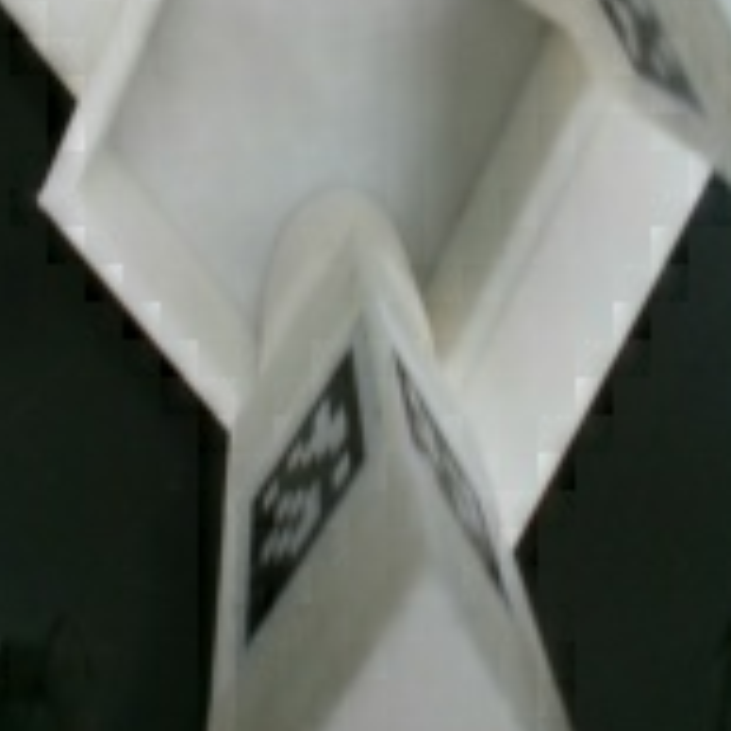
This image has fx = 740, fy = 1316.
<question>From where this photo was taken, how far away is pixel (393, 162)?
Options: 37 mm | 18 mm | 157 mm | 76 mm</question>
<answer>157 mm</answer>
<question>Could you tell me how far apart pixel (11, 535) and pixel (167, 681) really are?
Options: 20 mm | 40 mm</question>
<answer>40 mm</answer>
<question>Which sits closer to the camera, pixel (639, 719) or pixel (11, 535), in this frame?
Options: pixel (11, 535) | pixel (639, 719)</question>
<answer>pixel (11, 535)</answer>
